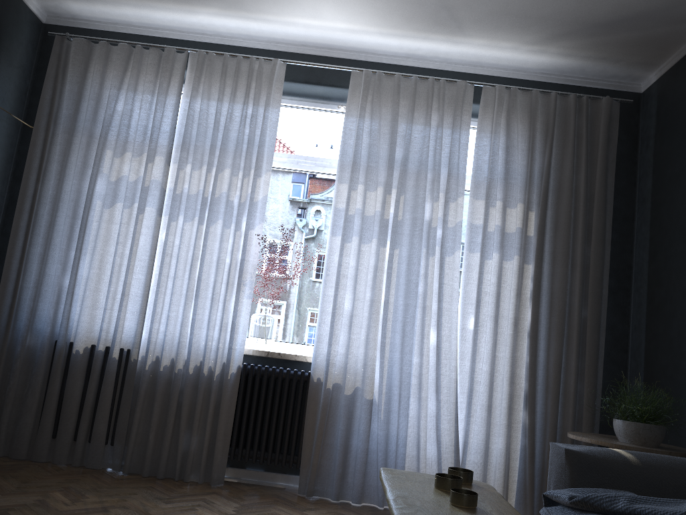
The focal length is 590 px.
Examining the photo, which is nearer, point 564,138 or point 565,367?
point 565,367

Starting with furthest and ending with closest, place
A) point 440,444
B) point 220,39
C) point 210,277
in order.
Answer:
point 220,39, point 210,277, point 440,444

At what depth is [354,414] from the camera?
3.68 meters

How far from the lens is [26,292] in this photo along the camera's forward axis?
383 cm

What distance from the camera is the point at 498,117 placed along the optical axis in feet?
12.9

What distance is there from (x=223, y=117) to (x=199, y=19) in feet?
2.35

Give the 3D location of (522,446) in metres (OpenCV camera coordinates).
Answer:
(1.11, 1.11, 3.67)

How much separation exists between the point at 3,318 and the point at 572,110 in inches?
155

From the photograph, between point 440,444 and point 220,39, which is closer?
point 440,444

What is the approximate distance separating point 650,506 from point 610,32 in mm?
2815

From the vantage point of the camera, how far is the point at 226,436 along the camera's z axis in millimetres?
3656

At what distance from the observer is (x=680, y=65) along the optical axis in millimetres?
3713

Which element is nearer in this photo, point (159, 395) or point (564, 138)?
point (159, 395)

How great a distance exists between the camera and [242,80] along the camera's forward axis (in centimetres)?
402

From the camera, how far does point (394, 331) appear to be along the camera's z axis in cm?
374

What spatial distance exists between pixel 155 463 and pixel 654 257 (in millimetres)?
3361

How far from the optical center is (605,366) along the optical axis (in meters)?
3.91

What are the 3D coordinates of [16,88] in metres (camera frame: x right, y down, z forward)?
(-2.22, -1.21, 4.04)

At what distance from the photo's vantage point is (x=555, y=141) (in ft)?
13.0

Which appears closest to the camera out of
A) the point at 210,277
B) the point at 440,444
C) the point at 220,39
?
the point at 440,444

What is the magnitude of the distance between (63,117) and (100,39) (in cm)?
60

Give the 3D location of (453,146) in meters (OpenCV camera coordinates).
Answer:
(0.73, -0.79, 3.91)

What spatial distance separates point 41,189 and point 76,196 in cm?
26
